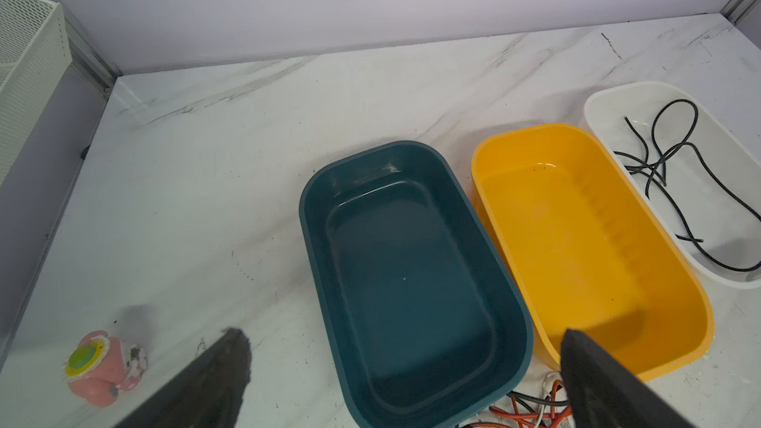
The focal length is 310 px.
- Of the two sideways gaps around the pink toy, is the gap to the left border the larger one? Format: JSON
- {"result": "no"}
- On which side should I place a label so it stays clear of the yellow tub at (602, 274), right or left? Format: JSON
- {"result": "left"}
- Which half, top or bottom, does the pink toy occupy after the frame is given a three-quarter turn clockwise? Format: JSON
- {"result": "bottom"}
